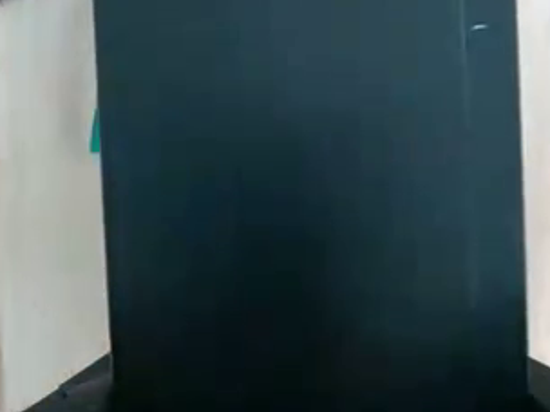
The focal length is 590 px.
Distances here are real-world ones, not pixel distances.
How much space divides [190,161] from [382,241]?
0.025m

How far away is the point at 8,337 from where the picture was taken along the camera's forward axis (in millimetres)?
130

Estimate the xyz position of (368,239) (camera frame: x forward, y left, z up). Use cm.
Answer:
(7.0, -1.1, -0.4)

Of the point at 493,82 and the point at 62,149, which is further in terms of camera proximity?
the point at 62,149

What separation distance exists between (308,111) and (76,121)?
76 millimetres

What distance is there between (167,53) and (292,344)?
0.124ft

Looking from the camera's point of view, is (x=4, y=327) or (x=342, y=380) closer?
(x=342, y=380)

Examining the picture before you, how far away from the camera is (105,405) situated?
67 millimetres

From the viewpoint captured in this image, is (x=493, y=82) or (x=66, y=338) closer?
(x=493, y=82)

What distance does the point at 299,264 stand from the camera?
0.069 m

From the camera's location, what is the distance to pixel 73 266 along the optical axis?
0.132 meters

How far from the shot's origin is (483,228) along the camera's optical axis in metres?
0.071

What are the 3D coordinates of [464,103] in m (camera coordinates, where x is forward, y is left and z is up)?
(0.071, -0.022, 0.012)

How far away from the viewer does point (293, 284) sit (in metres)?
0.069

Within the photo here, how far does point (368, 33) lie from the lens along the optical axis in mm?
70

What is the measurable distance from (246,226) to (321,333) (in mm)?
15

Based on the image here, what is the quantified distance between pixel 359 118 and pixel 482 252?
2.2 cm

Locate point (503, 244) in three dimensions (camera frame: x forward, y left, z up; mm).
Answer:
(71, -27, -5)

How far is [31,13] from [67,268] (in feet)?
0.183

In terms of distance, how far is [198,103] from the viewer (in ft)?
0.230

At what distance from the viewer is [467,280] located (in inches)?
2.76
